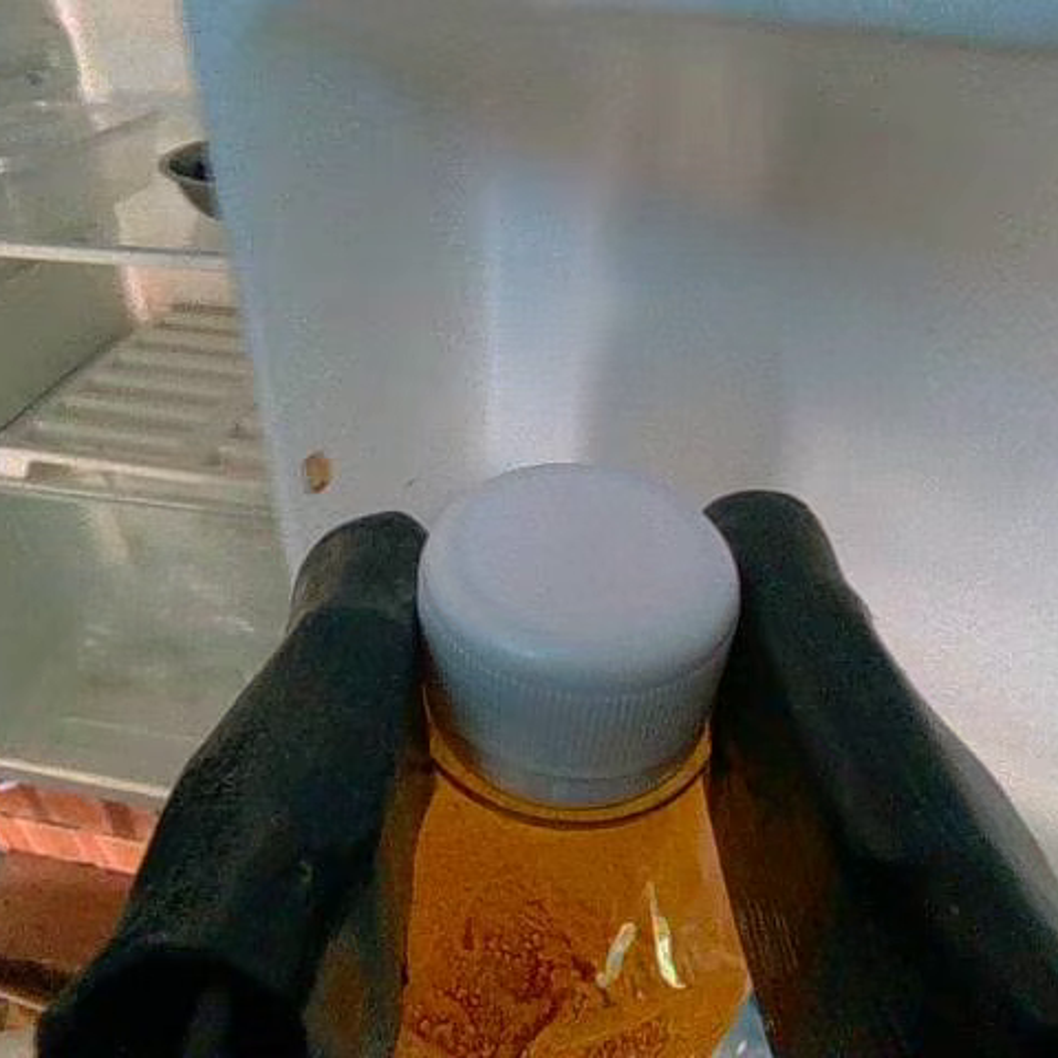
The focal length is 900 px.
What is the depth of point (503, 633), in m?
0.070
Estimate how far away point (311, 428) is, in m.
0.253
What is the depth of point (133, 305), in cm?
79.5
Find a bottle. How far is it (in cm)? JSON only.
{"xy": [569, 924], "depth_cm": 9.0}
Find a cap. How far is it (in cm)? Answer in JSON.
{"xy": [578, 618], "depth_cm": 7.1}
